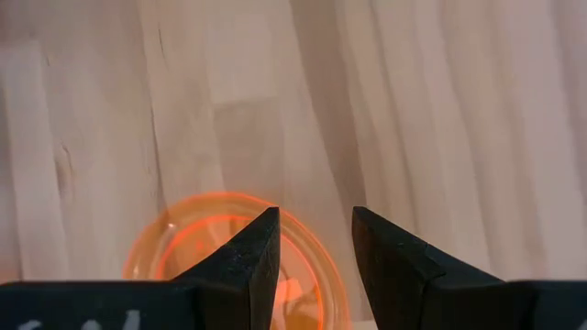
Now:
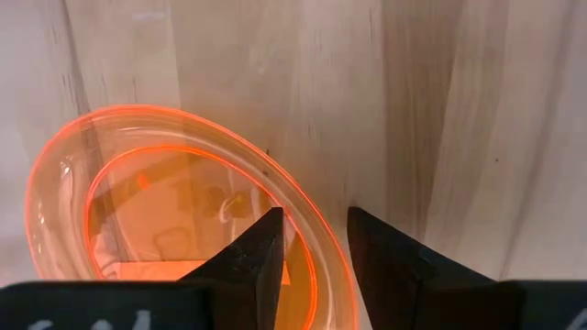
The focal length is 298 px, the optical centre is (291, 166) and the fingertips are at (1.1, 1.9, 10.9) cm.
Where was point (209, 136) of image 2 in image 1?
[242, 204]
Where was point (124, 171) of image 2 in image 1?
[189, 241]
